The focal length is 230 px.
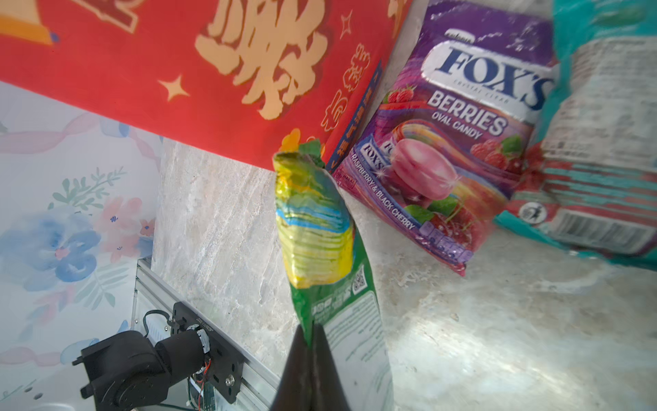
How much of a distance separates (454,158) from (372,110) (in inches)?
3.68

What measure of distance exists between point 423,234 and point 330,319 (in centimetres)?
13.3

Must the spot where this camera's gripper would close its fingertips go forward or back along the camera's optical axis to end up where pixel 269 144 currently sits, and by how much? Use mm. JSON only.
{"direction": "forward", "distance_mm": 58}

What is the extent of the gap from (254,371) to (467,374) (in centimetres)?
26.6

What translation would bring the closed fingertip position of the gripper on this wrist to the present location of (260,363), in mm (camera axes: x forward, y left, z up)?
(223, 68, -152)

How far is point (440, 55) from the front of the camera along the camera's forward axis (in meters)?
0.180

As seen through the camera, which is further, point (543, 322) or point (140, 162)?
point (140, 162)

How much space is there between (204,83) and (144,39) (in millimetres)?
25

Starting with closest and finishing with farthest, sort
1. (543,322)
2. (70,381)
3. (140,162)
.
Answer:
(543,322) → (70,381) → (140,162)

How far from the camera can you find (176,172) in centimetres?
46.8

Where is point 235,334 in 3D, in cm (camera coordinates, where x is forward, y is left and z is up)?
(34.9, 11.4, -18.2)

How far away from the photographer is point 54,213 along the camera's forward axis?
0.441 meters

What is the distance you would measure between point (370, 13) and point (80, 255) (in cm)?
65.6

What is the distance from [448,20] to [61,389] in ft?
1.636

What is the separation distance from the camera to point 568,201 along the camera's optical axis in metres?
0.124

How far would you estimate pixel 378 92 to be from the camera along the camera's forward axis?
227mm

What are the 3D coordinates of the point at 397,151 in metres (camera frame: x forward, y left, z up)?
(0.185, -0.069, 0.041)

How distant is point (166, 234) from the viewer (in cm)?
48.8

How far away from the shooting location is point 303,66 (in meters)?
0.132

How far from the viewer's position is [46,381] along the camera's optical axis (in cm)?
24.7

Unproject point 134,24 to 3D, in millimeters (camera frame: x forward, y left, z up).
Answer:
(77, 58, 57)

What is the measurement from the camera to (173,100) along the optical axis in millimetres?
101

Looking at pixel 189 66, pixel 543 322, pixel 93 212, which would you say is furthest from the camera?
pixel 93 212

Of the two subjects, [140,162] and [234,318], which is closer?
[234,318]

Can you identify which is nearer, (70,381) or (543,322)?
(543,322)

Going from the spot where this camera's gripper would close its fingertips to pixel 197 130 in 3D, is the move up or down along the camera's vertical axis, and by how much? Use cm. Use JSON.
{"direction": "up", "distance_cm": 8.7}

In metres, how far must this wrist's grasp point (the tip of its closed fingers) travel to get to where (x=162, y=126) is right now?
0.111
